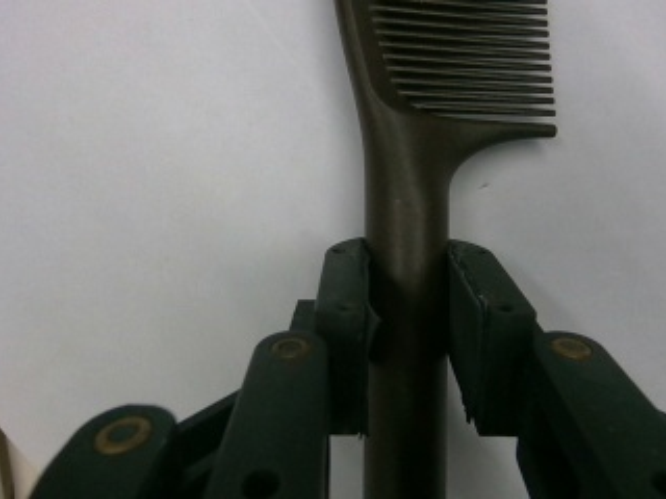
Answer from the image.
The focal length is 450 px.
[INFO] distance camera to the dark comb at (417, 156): 3.4 in.
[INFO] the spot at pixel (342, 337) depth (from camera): 2.8 in.
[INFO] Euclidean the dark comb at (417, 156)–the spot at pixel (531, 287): 2.0 in.
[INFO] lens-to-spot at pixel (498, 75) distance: 3.4 in.
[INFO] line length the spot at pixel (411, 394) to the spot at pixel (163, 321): 2.7 in.
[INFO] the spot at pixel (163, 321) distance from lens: 4.8 in.
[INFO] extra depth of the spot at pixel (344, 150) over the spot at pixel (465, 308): 1.4 in.
